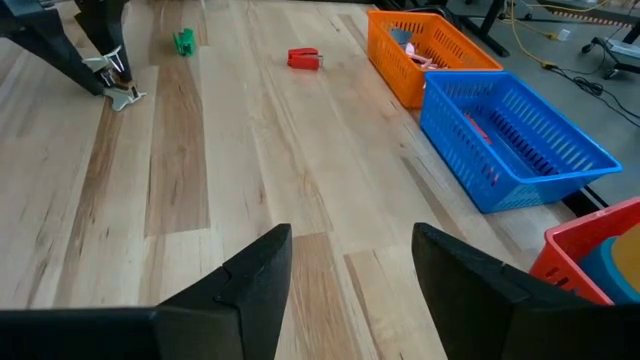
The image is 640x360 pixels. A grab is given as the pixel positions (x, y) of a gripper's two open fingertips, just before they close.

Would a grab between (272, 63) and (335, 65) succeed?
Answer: Yes

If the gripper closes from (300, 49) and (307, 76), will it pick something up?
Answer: Yes

